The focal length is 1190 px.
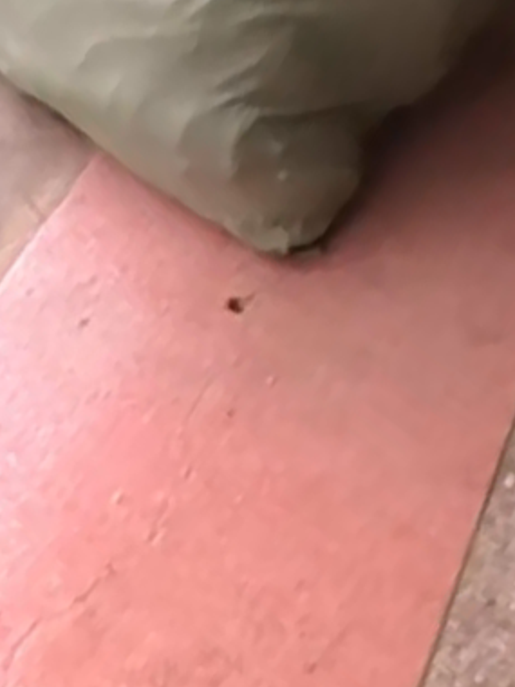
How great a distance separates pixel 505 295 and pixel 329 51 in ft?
0.987

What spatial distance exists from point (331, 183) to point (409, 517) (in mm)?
347

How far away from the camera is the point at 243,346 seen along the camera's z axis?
1131mm

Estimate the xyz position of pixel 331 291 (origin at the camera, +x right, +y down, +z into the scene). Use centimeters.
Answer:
(7.3, -5.1, 117.6)

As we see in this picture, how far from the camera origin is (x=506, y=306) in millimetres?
1185

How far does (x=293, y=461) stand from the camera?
1.074m

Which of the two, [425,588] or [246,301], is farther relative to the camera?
[246,301]

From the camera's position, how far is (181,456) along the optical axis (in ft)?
3.470

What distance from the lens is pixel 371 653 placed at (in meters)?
0.977

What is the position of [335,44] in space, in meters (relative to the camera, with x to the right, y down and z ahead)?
(0.073, -0.280, 1.110)

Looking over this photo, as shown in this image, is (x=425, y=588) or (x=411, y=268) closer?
(x=425, y=588)

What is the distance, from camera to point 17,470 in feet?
3.442

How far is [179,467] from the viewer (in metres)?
1.049

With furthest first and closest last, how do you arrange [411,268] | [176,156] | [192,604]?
[411,268] → [176,156] → [192,604]

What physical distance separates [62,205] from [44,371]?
0.696ft

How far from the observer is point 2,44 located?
1224mm

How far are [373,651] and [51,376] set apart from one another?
381 millimetres

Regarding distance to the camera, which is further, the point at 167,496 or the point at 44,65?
the point at 44,65

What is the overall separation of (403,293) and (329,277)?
0.247 feet

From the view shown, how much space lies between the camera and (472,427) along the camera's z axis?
111.9 centimetres

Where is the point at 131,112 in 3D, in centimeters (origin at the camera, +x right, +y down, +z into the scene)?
(-11.7, -21.2, 108.8)

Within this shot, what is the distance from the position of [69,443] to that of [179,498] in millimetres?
115

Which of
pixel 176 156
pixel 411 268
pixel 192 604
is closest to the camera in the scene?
pixel 192 604
